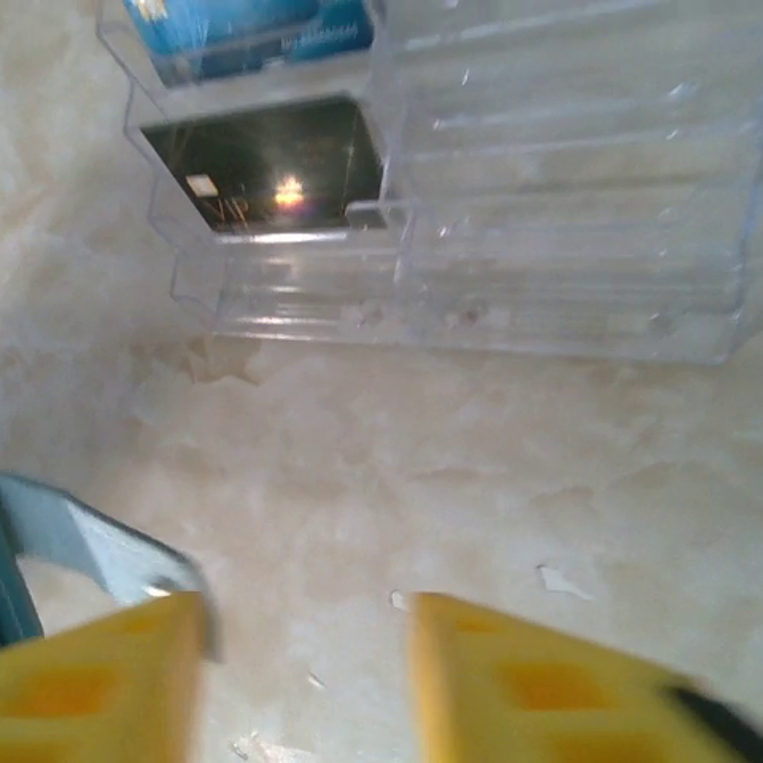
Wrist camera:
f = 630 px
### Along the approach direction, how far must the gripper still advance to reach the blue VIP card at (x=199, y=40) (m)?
0.174 m

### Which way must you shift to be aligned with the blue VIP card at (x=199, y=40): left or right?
left

